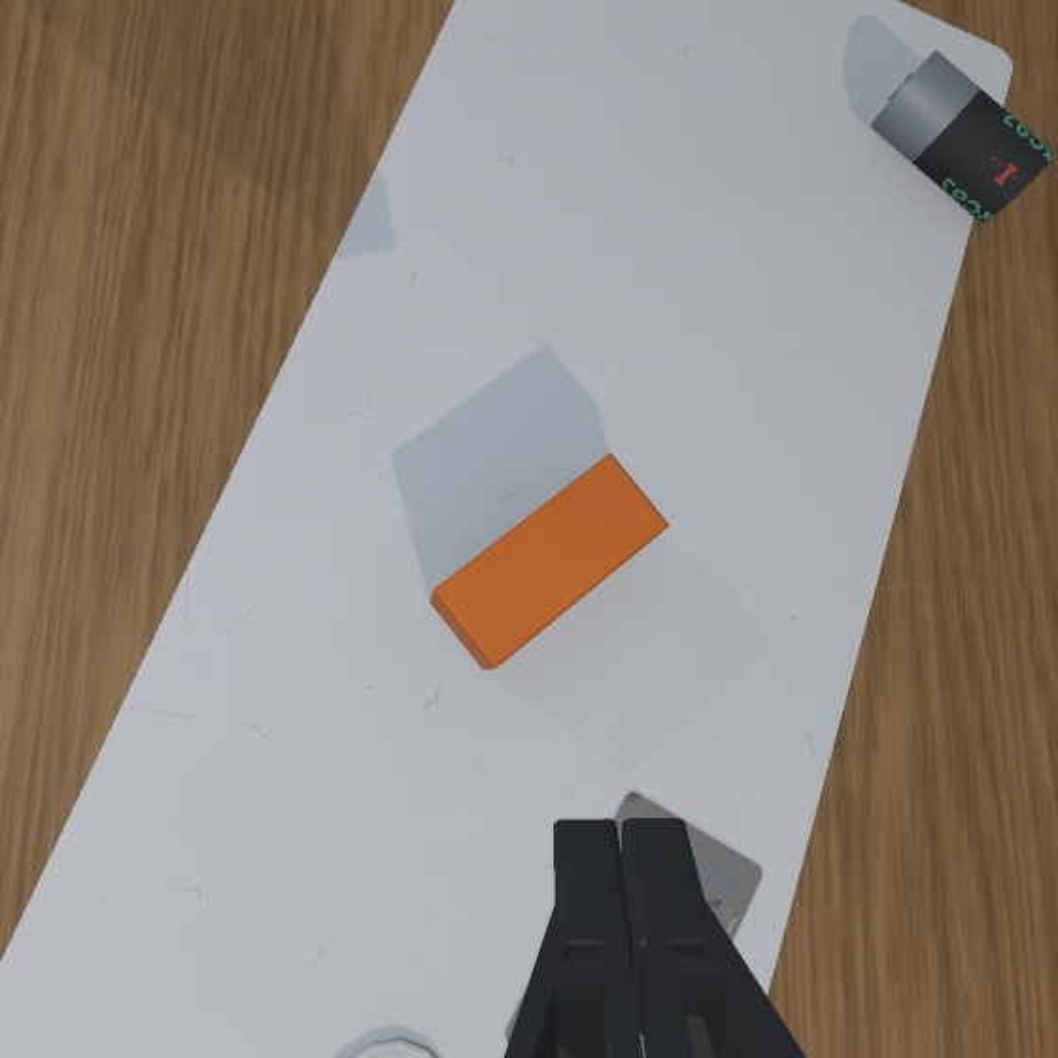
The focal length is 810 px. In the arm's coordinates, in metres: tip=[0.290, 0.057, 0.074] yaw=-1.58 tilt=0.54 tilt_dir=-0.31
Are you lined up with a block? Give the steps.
Block: at (546, 563)
Where the gripper would land: (504, 765)
Offset right in the image: about 0.007 m
Offset up in the image: about 0.061 m
Image right, in the arm's axes = (cos(yaw), sin(yaw)) = (cos(-1.58), sin(-1.58)) = (-0.009, -1.000)
Image up, in the arm's axes = (-sin(yaw), cos(yaw)) = (1.000, -0.009)
Move = offset right * image right + offset up * image up = 0.007 * (-0.009, -1.000) + 0.061 * (1.000, -0.009) = (0.061, -0.008) m
Goal = tip + move = (0.290, 0.057) + (0.061, -0.008) = (0.351, 0.049) m
Length of the move = sqrt(0.061^2 + (-0.008)^2) = 0.062 m
Lined up (within 0.02 m)? 0.062 >= 0.02, so no
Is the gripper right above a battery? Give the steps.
Battery: at (962, 138)
Where the gripper would land: (504, 765)
Offset right in the image: about 0.174 m
Offset up in the image: about 0.229 m
Image right, in the arm's axes = (cos(yaw), sin(yaw)) = (cos(-1.58), sin(-1.58)) = (-0.009, -1.000)
Image up, in the arm's axes = (-sin(yaw), cos(yaw)) = (1.000, -0.009)
Move = offset right * image right + offset up * image up = 0.174 * (-0.009, -1.000) + 0.229 * (1.000, -0.009) = (0.227, -0.176) m
Goal = tip + move = (0.290, 0.057) + (0.227, -0.176) = (0.517, -0.119) m
Length of the move = sqrt(0.227^2 + (-0.176)^2) = 0.287 m
Lined up (within 0.02 m)? 0.287 >= 0.02, so no
